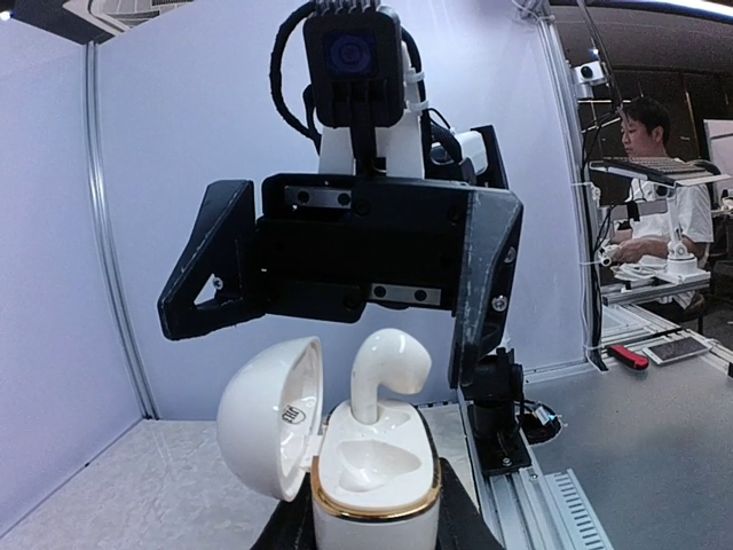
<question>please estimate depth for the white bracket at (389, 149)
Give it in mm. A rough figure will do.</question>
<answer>176 mm</answer>
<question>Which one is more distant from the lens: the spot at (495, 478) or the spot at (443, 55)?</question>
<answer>the spot at (443, 55)</answer>
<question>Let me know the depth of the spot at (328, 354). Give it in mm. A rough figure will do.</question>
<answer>799 mm</answer>
